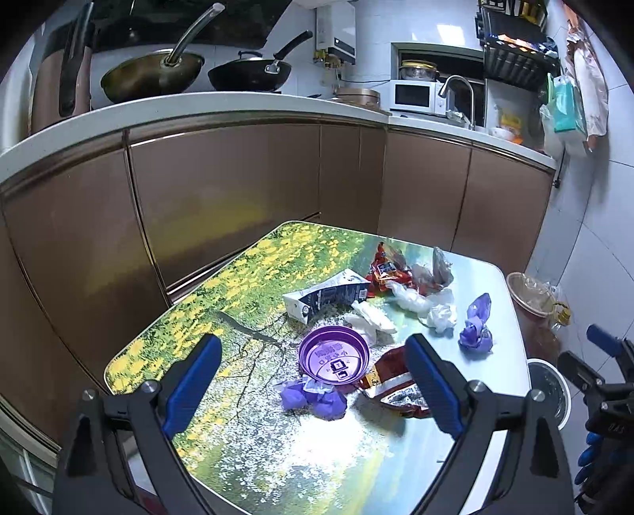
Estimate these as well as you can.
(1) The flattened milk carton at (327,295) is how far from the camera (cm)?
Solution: About 34.6 cm.
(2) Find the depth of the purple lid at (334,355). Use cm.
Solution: About 29.2 cm.
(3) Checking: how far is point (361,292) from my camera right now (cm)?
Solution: About 37.1 cm.
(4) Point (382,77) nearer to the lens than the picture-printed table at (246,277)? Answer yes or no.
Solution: No.
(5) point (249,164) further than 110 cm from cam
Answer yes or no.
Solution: No.
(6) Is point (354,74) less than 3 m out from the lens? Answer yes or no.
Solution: Yes.
